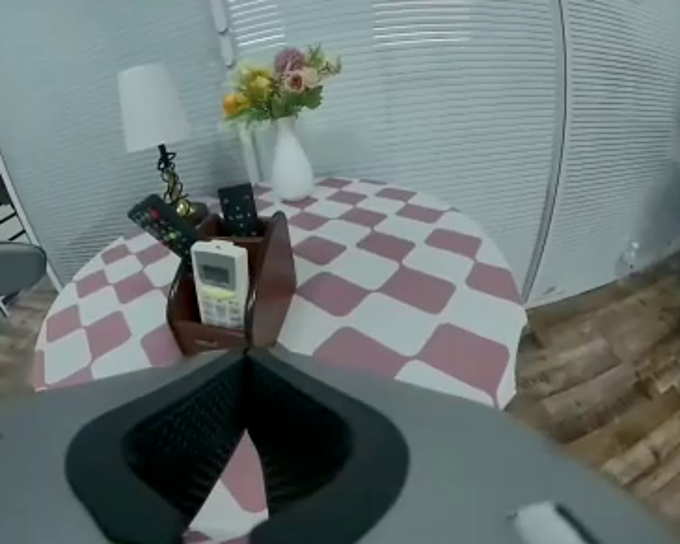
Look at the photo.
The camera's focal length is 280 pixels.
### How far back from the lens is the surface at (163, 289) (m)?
0.398 metres.

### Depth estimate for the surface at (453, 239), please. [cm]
47.8 centimetres.

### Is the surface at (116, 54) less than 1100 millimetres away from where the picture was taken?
Yep.

